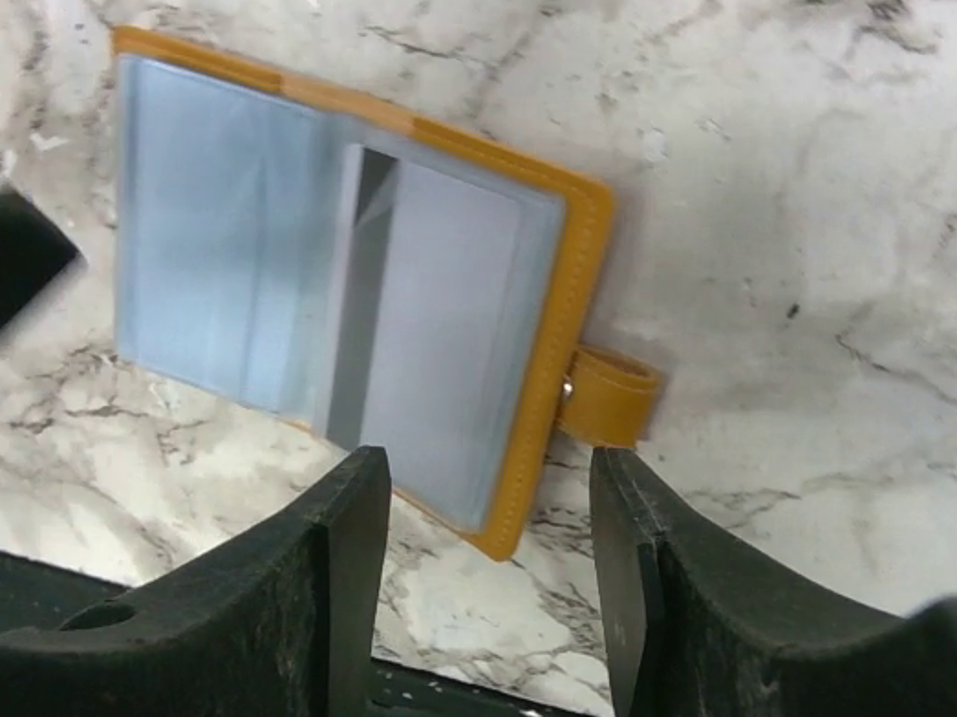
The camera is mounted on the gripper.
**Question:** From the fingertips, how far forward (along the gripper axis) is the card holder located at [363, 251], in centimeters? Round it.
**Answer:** 7

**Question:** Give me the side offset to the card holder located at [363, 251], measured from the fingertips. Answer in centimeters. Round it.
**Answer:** left 3

